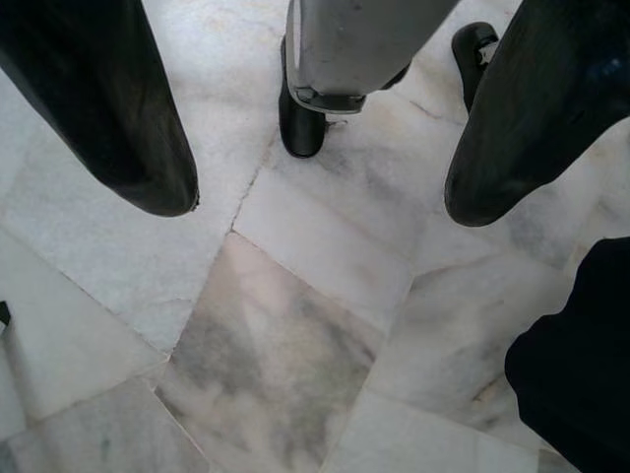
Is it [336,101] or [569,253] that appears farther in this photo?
[569,253]

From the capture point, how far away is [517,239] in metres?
0.66

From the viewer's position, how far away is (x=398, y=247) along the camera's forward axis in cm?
64.2

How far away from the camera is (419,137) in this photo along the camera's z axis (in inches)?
24.73

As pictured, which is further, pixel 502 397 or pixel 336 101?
pixel 502 397

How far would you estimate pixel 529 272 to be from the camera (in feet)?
2.19

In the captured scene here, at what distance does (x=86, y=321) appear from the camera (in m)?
0.60

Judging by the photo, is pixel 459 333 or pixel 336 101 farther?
pixel 459 333

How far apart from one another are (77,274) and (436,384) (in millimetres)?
603

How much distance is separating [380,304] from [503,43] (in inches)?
23.36

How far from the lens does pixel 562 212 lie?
0.67 metres

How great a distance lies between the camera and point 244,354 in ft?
2.06

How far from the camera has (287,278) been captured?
2.057 feet

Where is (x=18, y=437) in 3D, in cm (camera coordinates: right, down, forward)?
(-45.8, 30.1, 60.8)

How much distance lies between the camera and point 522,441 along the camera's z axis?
693mm

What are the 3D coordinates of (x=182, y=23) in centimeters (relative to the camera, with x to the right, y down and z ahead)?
(-19.6, -32.5, 58.3)

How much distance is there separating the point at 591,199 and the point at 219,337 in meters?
0.66

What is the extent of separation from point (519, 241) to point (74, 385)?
2.470ft

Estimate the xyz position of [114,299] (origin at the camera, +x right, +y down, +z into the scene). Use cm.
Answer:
(-30.8, 8.7, 60.5)

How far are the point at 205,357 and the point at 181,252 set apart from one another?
0.553ft

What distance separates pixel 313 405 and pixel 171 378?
9.07 inches
